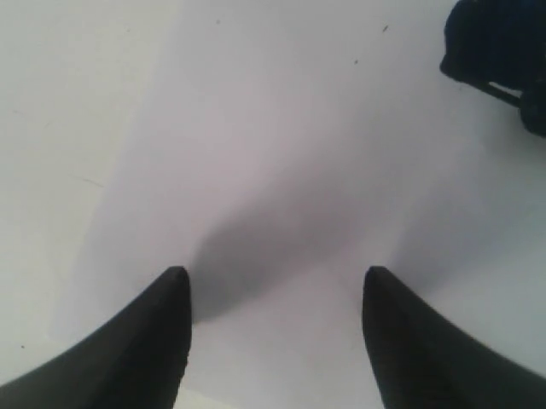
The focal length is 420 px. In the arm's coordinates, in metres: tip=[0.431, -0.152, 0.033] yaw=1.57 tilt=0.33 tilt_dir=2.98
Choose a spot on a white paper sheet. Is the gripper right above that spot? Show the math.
White paper sheet: at (304, 151)
Spot straight below the gripper: (275, 291)
Gap right in the image ~ 0.008 m
Gap up in the image ~ 0.042 m
Image right, in the arm's axes = (cos(yaw), sin(yaw)) = (cos(1.57), sin(1.57)) = (0.001, 1.000)
Image up, in the arm's axes = (-sin(yaw), cos(yaw)) = (-1.000, 0.001)
Move = gap right * image right + gap up * image up = 0.008 * (0.001, 1.000) + 0.042 * (-1.000, 0.001) = (-0.042, 0.008) m
Goal = tip + move = (0.431, -0.152) + (-0.042, 0.008) = (0.389, -0.144) m
Distance to move = sqrt((-0.042)**2 + 0.008**2) = 0.043 m
Lined up (within 0.02 m)? 0.043 >= 0.02, so no
